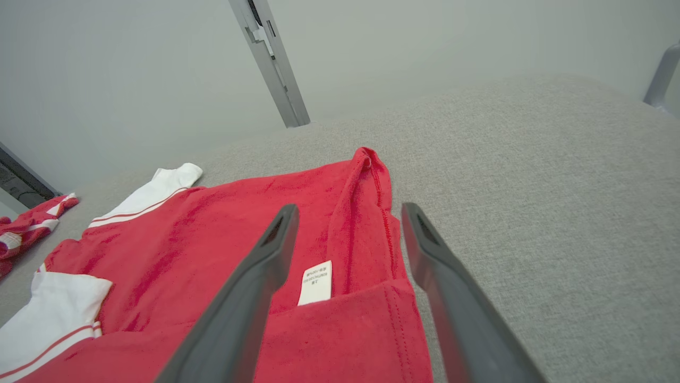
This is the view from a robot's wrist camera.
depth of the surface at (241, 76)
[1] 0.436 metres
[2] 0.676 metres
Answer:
2
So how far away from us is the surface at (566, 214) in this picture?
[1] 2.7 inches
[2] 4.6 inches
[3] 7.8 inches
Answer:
3
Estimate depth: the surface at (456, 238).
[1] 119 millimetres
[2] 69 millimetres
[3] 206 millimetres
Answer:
3
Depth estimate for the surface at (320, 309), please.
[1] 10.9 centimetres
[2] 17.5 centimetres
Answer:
2
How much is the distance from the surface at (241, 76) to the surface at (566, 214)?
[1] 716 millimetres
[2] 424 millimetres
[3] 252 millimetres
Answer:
1
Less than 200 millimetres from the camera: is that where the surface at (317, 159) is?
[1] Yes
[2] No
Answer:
2
